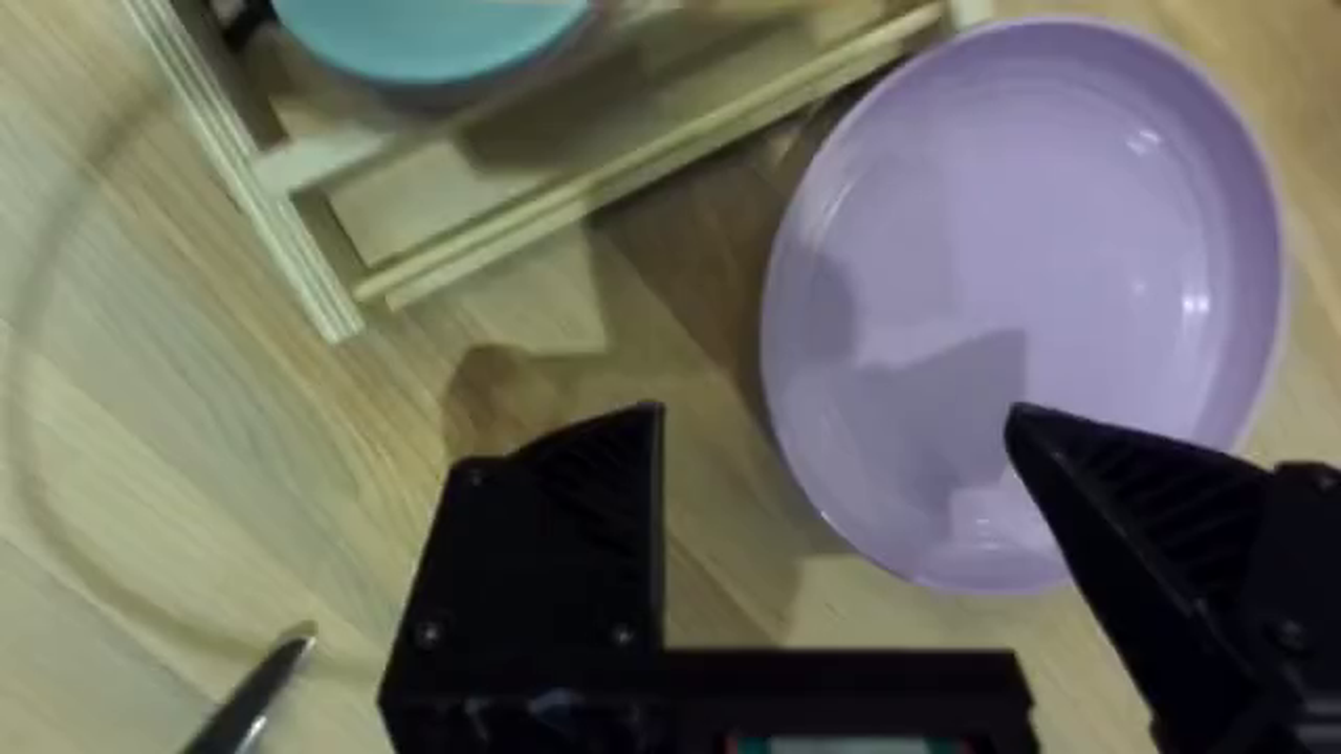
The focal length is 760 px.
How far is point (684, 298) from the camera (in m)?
0.23
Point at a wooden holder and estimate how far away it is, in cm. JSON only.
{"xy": [420, 231], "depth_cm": 21.1}
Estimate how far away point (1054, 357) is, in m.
0.26
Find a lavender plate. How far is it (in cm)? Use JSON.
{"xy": [1048, 250], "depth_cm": 25.1}
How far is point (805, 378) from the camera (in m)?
0.24
